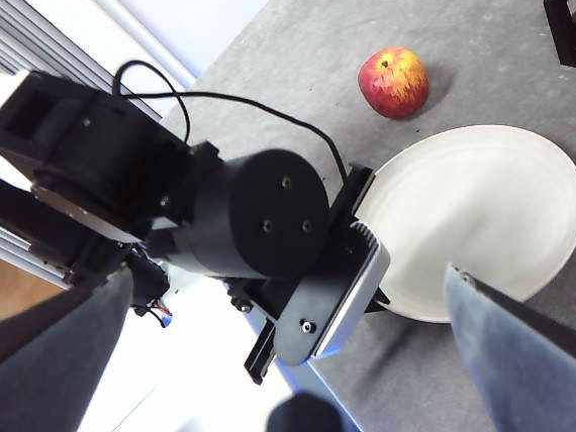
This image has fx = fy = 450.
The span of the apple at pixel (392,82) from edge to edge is 68 mm.
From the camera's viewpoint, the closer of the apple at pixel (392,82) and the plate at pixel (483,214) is the plate.
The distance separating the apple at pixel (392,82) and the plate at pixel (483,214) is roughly 168 mm.
